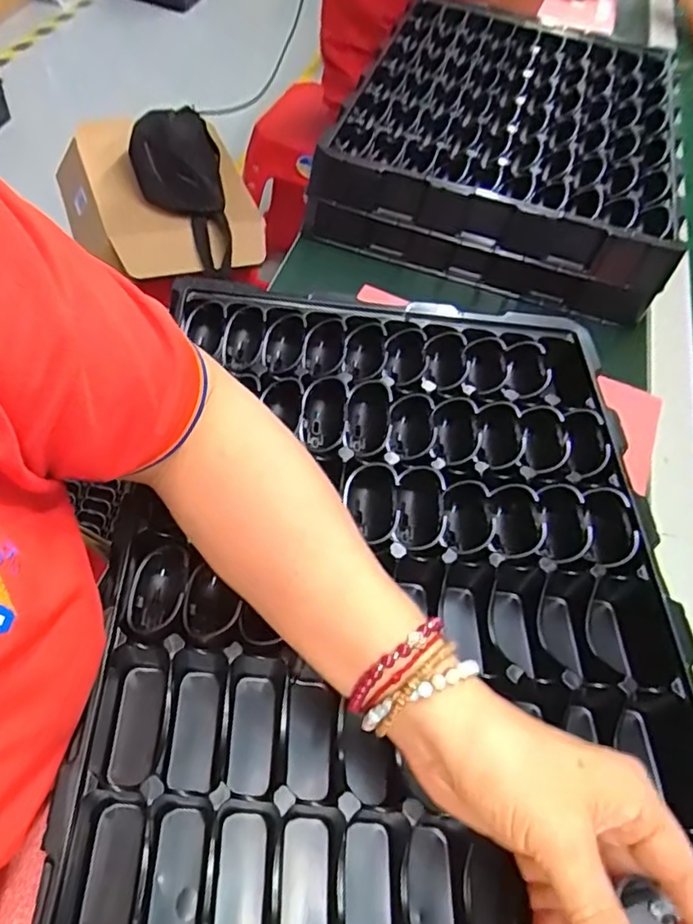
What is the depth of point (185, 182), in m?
0.925
